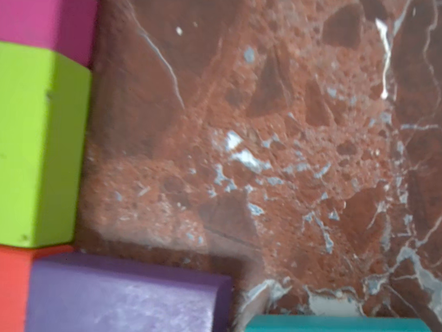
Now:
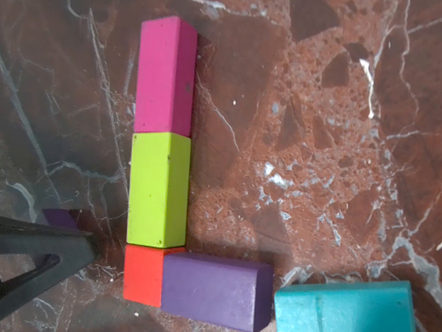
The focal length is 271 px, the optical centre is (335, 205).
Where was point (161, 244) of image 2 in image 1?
[27, 241]
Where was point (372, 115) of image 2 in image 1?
[385, 95]
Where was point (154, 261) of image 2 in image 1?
[11, 269]
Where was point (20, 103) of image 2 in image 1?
out of view
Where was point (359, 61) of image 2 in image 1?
[375, 21]
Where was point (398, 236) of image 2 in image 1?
[404, 246]
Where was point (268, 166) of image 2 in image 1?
[232, 136]
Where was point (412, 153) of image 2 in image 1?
[428, 150]
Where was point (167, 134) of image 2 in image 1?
[46, 53]
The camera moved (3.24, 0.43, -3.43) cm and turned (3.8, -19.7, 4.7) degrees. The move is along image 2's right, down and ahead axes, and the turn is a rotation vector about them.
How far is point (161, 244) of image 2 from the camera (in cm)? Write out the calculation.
Same point in image 1: (27, 241)
Lens distortion: small
Without the rotation = (27, 241) rotated by (-3.8, 19.7, -4.7) degrees = (186, 264)
Shift in x = 186 - 161 = 25 px
Pixels from centre = 186 - 335 = -149 px
Depth = (focal length * move right - pixels from centre * move ahead) / shift = (271 * 3.24 - (-149) * (-3.43)) / 25 = (878.04 - 511.07) / 25 = 366.97 / 25 = 14.7 cm
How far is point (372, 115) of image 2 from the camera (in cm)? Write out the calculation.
Same point in image 1: (385, 95)
Lens distortion: small, but non-square pixels can throw off triangulation
Depth by eye ≈ 12.6 cm
